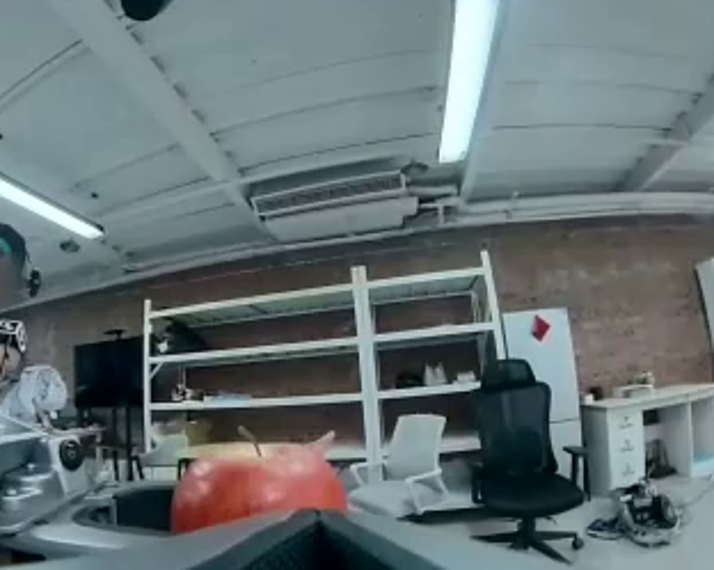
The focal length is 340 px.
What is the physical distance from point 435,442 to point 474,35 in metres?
1.83

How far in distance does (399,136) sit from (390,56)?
590 millimetres

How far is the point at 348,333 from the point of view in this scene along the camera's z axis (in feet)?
8.50

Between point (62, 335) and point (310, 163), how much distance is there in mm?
3229

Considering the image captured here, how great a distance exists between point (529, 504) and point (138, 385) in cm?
290.6

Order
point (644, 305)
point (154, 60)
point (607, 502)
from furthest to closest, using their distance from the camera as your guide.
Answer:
point (644, 305), point (607, 502), point (154, 60)

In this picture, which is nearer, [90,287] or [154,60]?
[154,60]

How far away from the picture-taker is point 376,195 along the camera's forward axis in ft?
7.72

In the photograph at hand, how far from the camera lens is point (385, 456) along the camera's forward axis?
191.4 centimetres

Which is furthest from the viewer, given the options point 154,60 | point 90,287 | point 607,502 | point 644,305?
point 90,287

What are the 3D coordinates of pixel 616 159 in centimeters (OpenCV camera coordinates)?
(205.4, -104.6, 245.9)

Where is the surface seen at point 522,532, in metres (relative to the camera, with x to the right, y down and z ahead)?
(0.797, 1.108, 1.312)

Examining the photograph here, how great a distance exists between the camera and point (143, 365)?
2586 mm

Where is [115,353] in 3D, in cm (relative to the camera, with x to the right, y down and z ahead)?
(-215.7, 56.5, 268.0)

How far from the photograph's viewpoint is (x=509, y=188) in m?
2.79

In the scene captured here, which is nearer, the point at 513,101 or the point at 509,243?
the point at 513,101

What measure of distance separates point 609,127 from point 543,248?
3.358 feet

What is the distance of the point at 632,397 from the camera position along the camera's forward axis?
2130 millimetres

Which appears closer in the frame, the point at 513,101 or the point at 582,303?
the point at 513,101

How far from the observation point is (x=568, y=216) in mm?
2603

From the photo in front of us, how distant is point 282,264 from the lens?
290.3 centimetres

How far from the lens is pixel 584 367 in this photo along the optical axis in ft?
7.80

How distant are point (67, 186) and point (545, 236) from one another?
3622 millimetres
